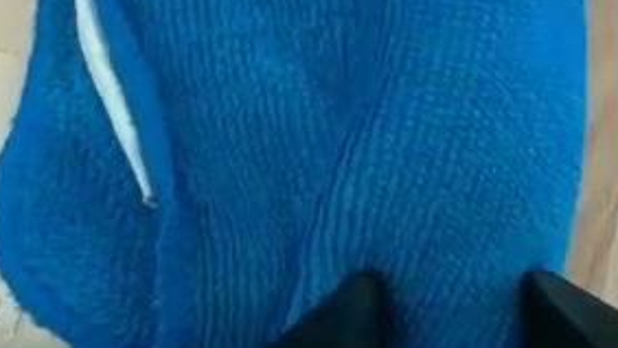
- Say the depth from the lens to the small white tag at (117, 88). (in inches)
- 4.2 inches
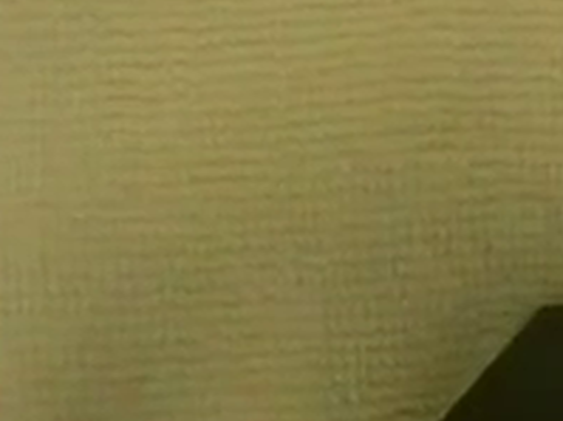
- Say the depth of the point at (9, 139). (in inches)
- 4.7 inches
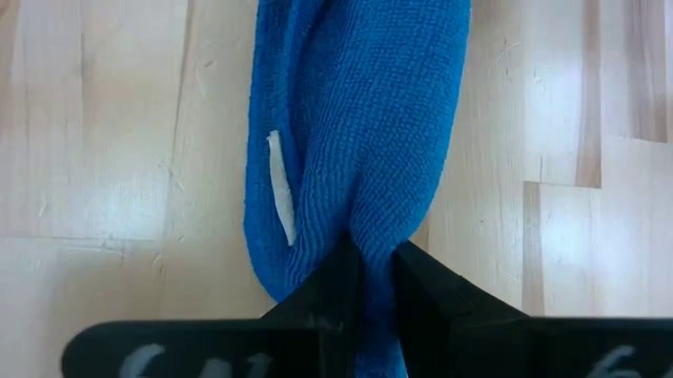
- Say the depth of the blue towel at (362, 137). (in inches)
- 3.6 inches
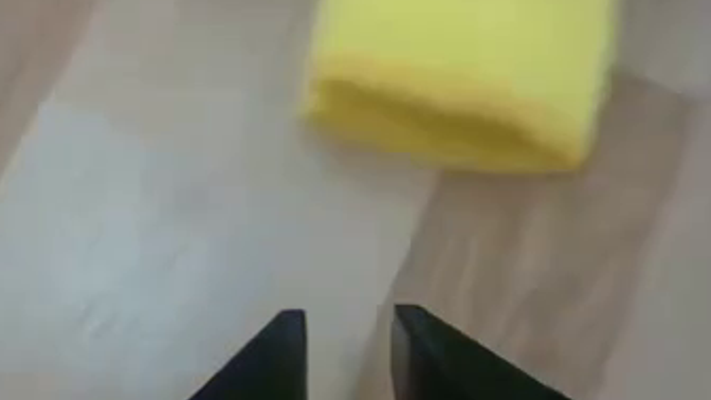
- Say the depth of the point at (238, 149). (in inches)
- 5.9 inches
